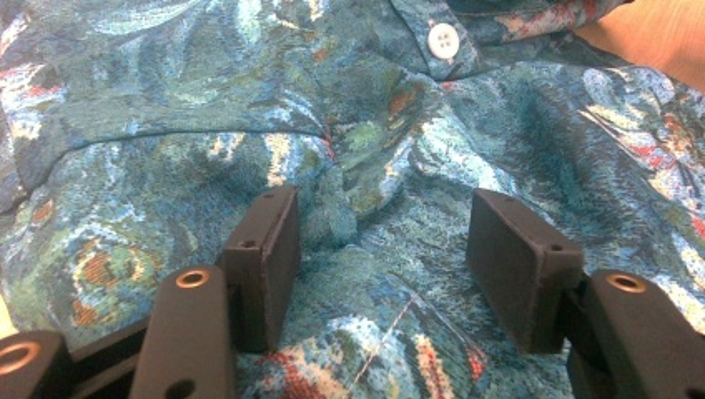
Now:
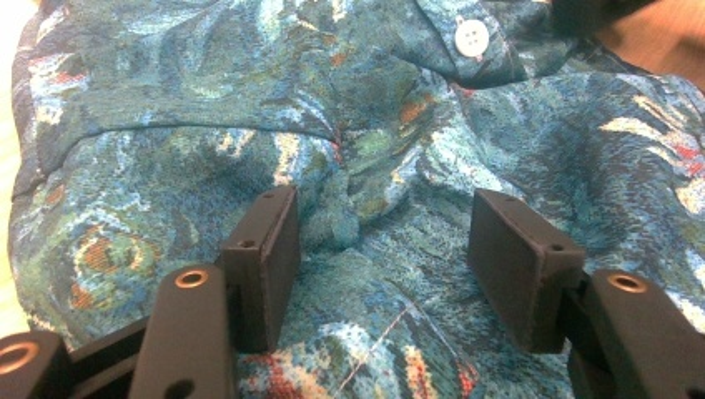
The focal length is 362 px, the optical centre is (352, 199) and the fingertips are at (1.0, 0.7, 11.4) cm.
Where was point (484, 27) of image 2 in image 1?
[455, 32]
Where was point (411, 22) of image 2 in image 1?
[386, 20]
